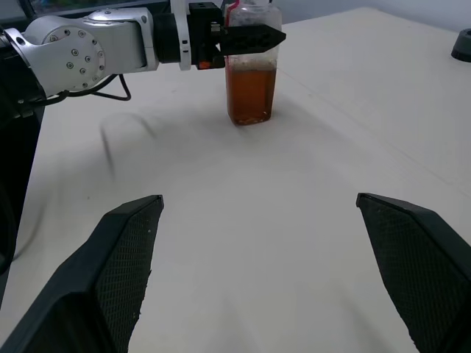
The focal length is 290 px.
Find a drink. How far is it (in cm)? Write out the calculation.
Pixel: (251, 87)
Edge pixels: (227, 95), (273, 95)
Size in pixels = 273 − 227 = 46 px
Real size ≈ 5.8 cm
Depth = focal length × real size / size in pixels = 290 × 5.8 / 46 = 36.6 cm
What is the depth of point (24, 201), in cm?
31.1
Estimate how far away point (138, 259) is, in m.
0.077
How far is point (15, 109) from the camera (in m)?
0.256
